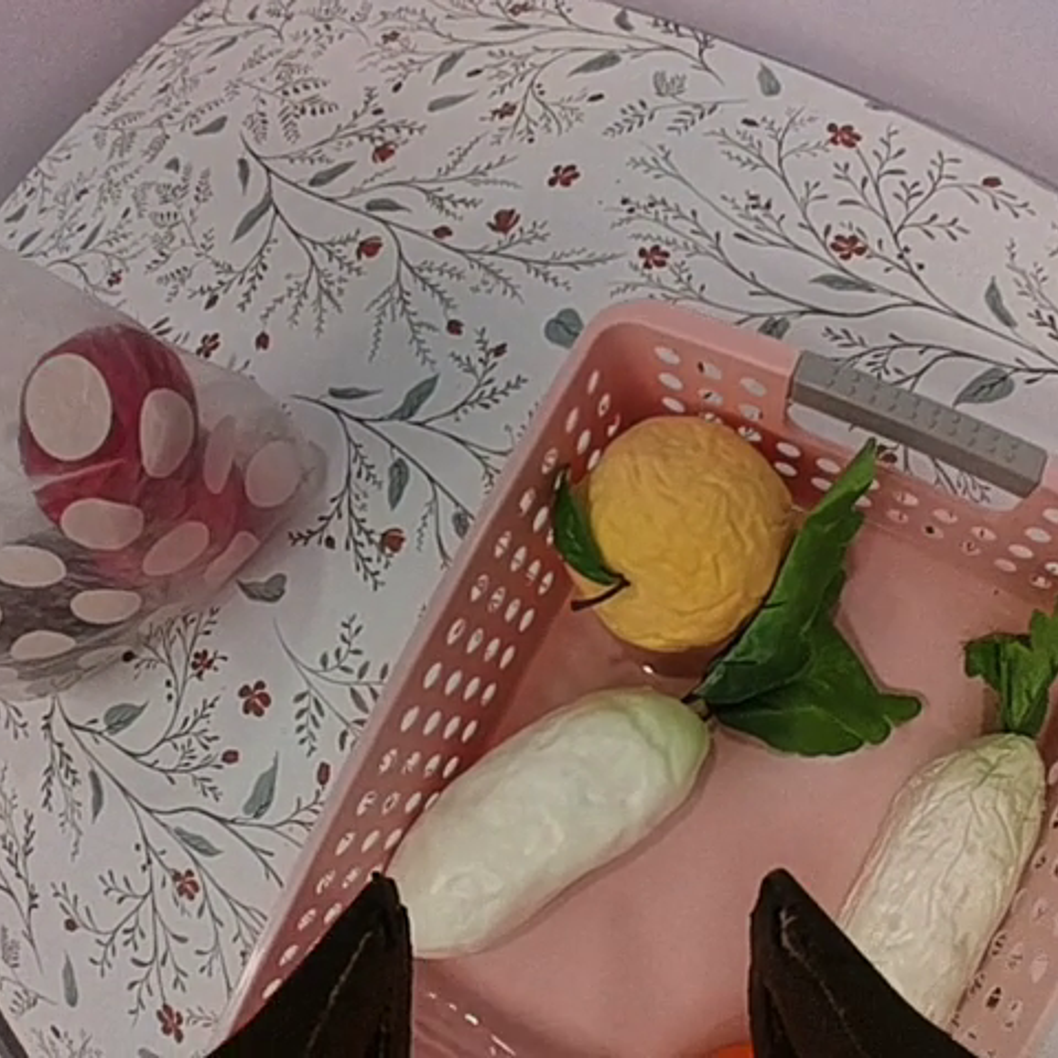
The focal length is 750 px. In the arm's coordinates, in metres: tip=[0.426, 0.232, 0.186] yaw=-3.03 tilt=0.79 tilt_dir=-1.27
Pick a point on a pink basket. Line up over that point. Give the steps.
Pink basket: pixel (631, 968)
Spot straight below the gripper: (669, 825)
Error right in the image ≈ -0.015 m
Error up in the image ≈ -0.054 m
Image right, in the arm's axes = (cos(yaw), sin(yaw)) = (cos(-3.03), sin(-3.03)) = (-0.994, -0.111)
Image up, in the arm's axes = (-sin(yaw), cos(yaw)) = (0.111, -0.994)
Move = error right · image right + error up · image up = -0.015 · (-0.994, -0.111) + (-0.054) · (0.111, -0.994) = (0.009, 0.055) m
New position = tip + move = (0.426, 0.232) + (0.009, 0.055) = (0.435, 0.287) m
Distance to move = √(0.009² + 0.055²) = 0.056 m
Lined up already (within 0.02 m)? 0.056 ≥ 0.02, so no
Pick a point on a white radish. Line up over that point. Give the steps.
White radish: pixel (580, 783)
Spot straight below the gripper: (669, 825)
Error right in the image ≈ -0.021 m
Error up in the image ≈ 0.017 m
Image right, in the arm's axes = (cos(yaw), sin(yaw)) = (cos(-3.03), sin(-3.03)) = (-0.994, -0.111)
Image up, in the arm's axes = (-sin(yaw), cos(yaw)) = (0.111, -0.994)
Move = error right · image right + error up · image up = -0.021 · (-0.994, -0.111) + 0.017 · (0.111, -0.994) = (0.023, -0.015) m
New position = tip + move = (0.426, 0.232) + (0.023, -0.015) = (0.449, 0.217) m
Distance to move = √(0.023² + (-0.015)²) = 0.027 m
Lined up already (within 0.02 m)? 0.027 ≥ 0.02, so no
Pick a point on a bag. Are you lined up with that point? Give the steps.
Bag: pixel (71, 479)
Spot straight below the gripper: (669, 825)
Error right in the image ≈ -0.162 m
Error up in the image ≈ 0.100 m
Image right, in the arm's axes = (cos(yaw), sin(yaw)) = (cos(-3.03), sin(-3.03)) = (-0.994, -0.111)
Image up, in the arm's axes = (-sin(yaw), cos(yaw)) = (0.111, -0.994)
Move = error right · image right + error up · image up = -0.162 · (-0.994, -0.111) + 0.100 · (0.111, -0.994) = (0.172, -0.081) m
New position = tip + move = (0.426, 0.232) + (0.172, -0.081) = (0.598, 0.151) m
Distance to move = √(0.172² + (-0.081)²) = 0.190 m
Lined up (within 0.02 m)? 0.190 ≥ 0.02, so no
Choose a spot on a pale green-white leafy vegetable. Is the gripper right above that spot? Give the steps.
Pale green-white leafy vegetable: pixel (929, 902)
Spot straight below the gripper: (669, 825)
Error right in the image ≈ 0.081 m
Error up in the image ≈ -0.028 m
Image right, in the arm's axes = (cos(yaw), sin(yaw)) = (cos(-3.03), sin(-3.03)) = (-0.994, -0.111)
Image up, in the arm's axes = (-sin(yaw), cos(yaw)) = (0.111, -0.994)
Move = error right · image right + error up · image up = 0.081 · (-0.994, -0.111) + (-0.028) · (0.111, -0.994) = (-0.084, 0.019) m
New position = tip + move = (0.426, 0.232) + (-0.084, 0.019) = (0.342, 0.251) m
Distance to move = √((-0.084)² + 0.019²) = 0.086 m
Lined up (within 0.02 m)? 0.086 ≥ 0.02, so no
